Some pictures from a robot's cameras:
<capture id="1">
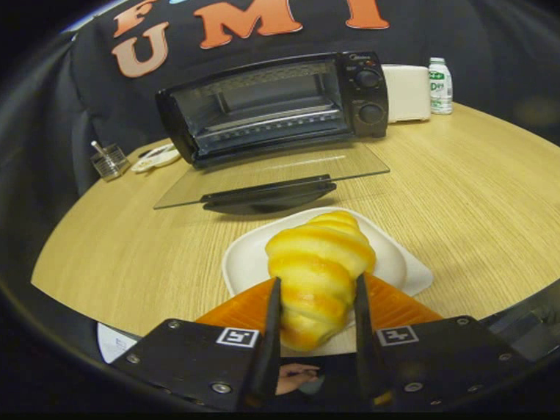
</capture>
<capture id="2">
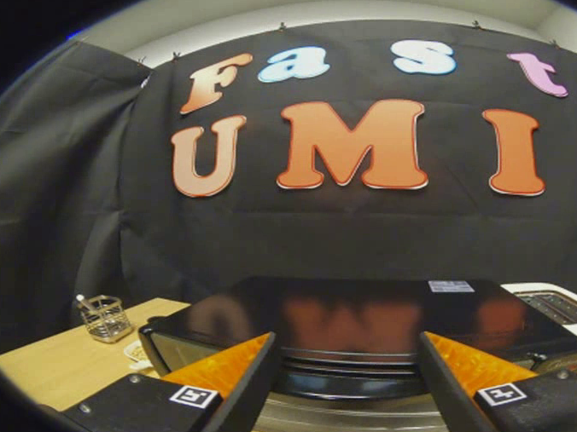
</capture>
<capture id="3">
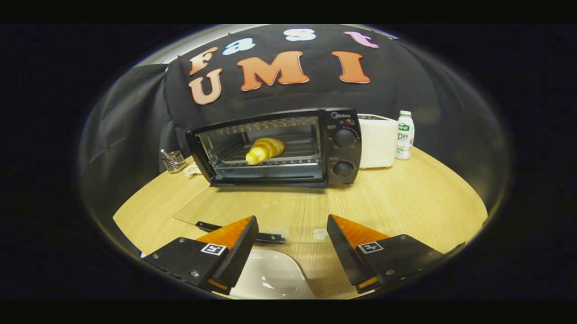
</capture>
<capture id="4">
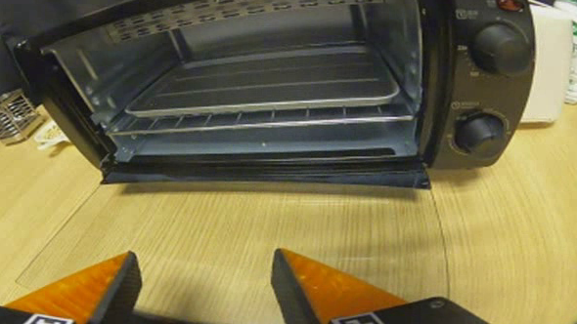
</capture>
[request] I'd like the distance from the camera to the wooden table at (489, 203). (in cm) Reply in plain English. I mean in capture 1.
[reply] About 19.4 centimeters.
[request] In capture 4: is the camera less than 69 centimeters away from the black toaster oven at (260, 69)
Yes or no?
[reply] yes
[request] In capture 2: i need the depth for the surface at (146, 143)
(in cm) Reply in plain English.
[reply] Around 96.8 centimeters.
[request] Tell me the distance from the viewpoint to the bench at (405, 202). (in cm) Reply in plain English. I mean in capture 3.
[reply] The depth is 20.0 centimeters.
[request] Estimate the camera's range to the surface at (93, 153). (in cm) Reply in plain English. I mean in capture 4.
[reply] It's 25.6 centimeters away.
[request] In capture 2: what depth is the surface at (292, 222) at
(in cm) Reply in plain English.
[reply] That's 76.4 centimeters.
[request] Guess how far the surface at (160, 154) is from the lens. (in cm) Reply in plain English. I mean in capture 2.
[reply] The camera is 95.0 centimeters from the surface at (160, 154).
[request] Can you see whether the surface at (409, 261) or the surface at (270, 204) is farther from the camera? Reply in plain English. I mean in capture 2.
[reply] The surface at (270, 204).
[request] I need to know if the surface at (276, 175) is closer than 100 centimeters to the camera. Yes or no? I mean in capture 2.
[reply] yes
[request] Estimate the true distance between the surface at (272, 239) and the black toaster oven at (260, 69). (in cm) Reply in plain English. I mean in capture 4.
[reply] They're about 19.4 centimeters apart.
